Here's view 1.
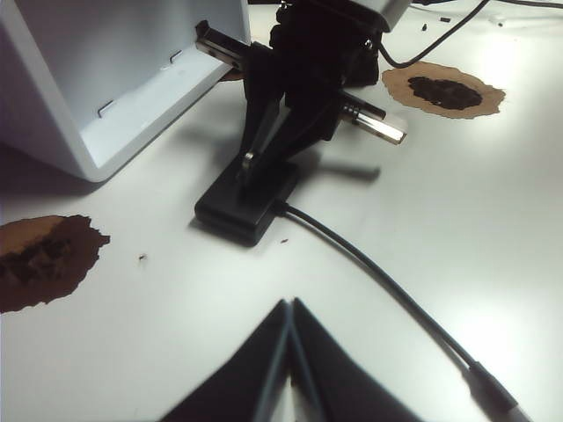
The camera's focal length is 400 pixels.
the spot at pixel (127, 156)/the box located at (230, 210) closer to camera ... The box located at (230, 210)
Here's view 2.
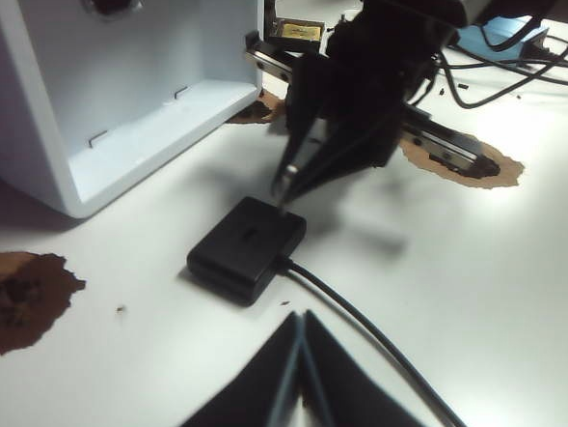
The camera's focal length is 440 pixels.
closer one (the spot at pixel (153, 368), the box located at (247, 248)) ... The spot at pixel (153, 368)
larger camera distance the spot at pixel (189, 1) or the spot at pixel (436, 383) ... The spot at pixel (189, 1)
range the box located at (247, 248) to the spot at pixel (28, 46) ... 16.8 centimetres
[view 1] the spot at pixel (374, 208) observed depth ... 30.7 centimetres
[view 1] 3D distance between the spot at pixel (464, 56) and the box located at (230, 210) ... 32.3 centimetres
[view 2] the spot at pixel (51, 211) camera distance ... 34.5 centimetres
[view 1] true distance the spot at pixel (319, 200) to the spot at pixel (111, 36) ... 22.9 centimetres
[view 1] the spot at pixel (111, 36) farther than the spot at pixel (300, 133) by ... 5.3 centimetres
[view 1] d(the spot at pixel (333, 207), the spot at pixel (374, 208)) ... 3.1 centimetres
